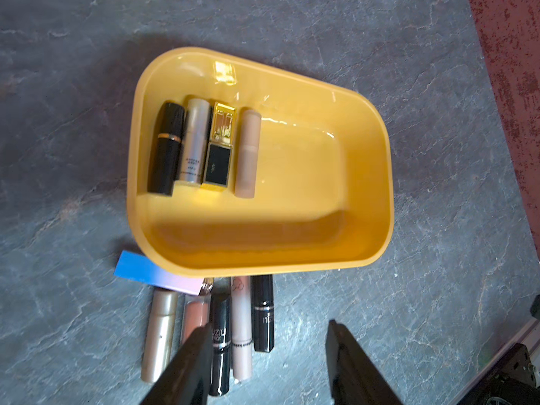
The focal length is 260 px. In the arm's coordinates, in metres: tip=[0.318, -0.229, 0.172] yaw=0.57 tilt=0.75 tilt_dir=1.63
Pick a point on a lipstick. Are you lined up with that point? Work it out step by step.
Lipstick: at (220, 296)
Spot straight below the gripper: (201, 281)
Gap right in the picture: about 0.019 m
Gap up in the picture: about -0.015 m
Picture right, in the arm's axes = (cos(yaw), sin(yaw)) = (cos(0.57), sin(0.57)) = (0.842, 0.540)
Picture up, in the arm's axes = (-sin(yaw), cos(yaw)) = (-0.540, 0.842)
Move = gap right * picture right + gap up * picture up = 0.019 * (0.842, 0.540) + (-0.015) * (-0.540, 0.842) = (0.024, -0.002) m
New position = tip + move = (0.318, -0.229) + (0.024, -0.002) = (0.342, -0.231) m
Distance to move = sqrt(0.024^2 + (-0.002)^2) = 0.024 m
Lined up (within 0.02 m)? 0.024 >= 0.02, so no
